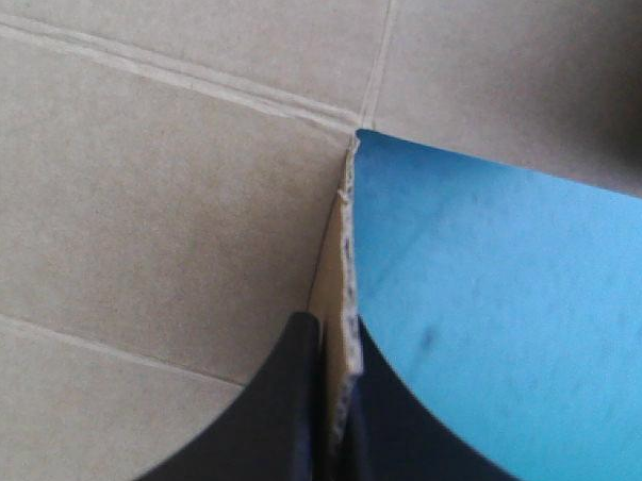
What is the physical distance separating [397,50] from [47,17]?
0.13 meters

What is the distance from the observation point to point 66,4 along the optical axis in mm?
187

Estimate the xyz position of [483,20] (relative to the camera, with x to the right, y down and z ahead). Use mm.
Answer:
(61, -82, 195)

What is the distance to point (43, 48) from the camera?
18.9cm

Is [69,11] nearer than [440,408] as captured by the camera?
Yes

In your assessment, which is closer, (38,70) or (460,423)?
(38,70)

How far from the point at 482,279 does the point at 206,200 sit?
0.380 feet

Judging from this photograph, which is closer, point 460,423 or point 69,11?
point 69,11

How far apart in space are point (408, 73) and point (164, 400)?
161mm

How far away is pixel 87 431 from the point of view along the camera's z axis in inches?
8.52

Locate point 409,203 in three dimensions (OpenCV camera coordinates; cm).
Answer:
(3.5, -1.5, 20.9)

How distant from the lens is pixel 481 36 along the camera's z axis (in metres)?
0.20

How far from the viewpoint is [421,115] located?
0.658 ft

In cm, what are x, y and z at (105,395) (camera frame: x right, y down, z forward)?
(-8.5, 6.1, 21.4)

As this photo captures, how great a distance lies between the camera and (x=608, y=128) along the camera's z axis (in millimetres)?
204

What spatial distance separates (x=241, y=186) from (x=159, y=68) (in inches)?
2.07

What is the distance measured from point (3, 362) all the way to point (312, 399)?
172mm

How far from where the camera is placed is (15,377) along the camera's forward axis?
0.690 feet

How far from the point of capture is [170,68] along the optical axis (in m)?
0.19

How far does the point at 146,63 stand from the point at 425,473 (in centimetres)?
17.5

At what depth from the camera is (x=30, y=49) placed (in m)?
0.19
